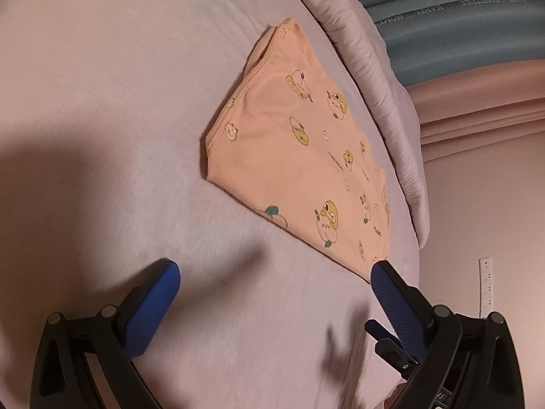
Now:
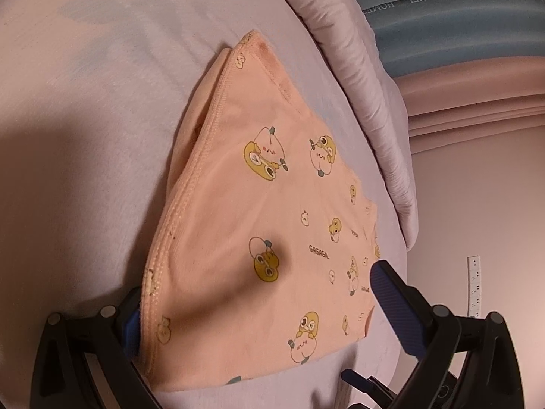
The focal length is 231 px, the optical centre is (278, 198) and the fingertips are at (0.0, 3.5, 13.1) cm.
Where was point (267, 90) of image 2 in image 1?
[298, 53]
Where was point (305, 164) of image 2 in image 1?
[324, 104]
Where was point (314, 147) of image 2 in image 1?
[330, 97]
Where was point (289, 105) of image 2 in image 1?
[312, 67]
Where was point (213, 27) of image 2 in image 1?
[262, 15]
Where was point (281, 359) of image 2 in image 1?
[310, 223]
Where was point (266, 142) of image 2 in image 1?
[299, 81]
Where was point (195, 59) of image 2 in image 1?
[255, 29]
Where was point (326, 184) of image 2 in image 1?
[340, 124]
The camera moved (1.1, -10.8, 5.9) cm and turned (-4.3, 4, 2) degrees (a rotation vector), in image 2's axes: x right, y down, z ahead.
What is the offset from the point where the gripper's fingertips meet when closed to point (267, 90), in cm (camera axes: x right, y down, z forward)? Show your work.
Same point in image 1: (298, 53)
Lens distortion: too large to triangulate
Estimated depth ~ 16.5 cm
Right of the camera ~ -0.9 cm
Down from the camera ~ -8.4 cm
From the fingertips = (right, down, depth) - fingertips = (-0.9, -8.4, 16.5) - (0.0, 3.5, 13.1) = (-0.9, -11.9, 3.4) cm
Would the fingertips close on that exact spot? no
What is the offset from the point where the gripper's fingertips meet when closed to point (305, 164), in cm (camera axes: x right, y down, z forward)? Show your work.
Same point in image 1: (324, 104)
Lens distortion: too large to triangulate
Estimated depth ~ 19.7 cm
Right of the camera = (x - centre x) * depth / focal length = (305 - 278) * 19.7 / 231 = 2.3 cm
Down from the camera = (y - centre y) * depth / focal length = (164 - 198) * 19.7 / 231 = -2.9 cm
From the fingertips = (right, down, depth) - fingertips = (2.3, -2.9, 19.7) - (0.0, 3.5, 13.1) = (2.3, -6.4, 6.6) cm
Would the fingertips close on that exact spot? no
